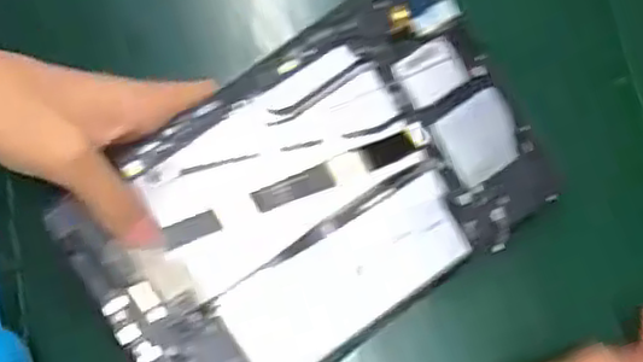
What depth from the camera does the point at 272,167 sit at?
16.15 inches

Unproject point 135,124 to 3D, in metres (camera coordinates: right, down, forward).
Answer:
(-0.092, -0.028, 0.386)

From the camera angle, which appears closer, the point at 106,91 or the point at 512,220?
the point at 106,91

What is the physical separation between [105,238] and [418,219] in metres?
0.16

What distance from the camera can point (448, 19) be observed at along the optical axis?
0.43 metres

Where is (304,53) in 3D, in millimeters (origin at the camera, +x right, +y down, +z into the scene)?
(-9, -67, 411)

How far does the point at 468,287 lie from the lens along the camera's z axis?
0.44 m

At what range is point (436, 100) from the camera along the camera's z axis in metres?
0.43

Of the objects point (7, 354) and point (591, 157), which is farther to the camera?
point (591, 157)

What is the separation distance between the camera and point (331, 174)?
1.355ft

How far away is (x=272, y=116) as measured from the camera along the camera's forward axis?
16.10 inches

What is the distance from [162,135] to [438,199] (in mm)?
152

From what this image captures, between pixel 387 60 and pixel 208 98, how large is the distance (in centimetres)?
9.8

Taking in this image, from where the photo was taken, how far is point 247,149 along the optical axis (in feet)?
1.33

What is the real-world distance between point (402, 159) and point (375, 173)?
1.7 cm

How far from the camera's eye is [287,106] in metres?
0.41

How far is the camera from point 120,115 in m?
0.38

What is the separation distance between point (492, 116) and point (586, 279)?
0.350 ft

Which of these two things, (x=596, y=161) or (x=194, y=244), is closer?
(x=194, y=244)

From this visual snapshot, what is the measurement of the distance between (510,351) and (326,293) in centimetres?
11.0

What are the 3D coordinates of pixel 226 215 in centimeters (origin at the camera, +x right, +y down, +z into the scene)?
(-5.0, 1.8, 40.6)
